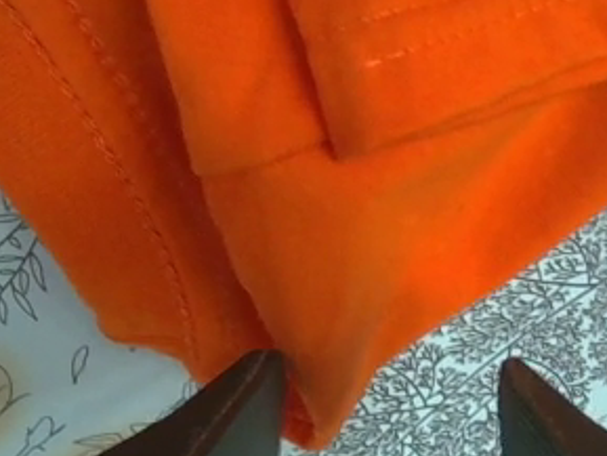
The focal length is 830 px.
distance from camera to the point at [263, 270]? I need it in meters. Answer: approximately 0.139 meters
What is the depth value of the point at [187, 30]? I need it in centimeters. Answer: approximately 12.7 centimeters
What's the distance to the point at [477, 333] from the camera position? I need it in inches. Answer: approximately 7.8 inches
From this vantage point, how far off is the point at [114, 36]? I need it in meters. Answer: approximately 0.137 meters
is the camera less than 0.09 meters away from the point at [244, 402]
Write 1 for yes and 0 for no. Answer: 0
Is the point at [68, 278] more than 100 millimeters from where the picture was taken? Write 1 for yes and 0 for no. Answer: 1
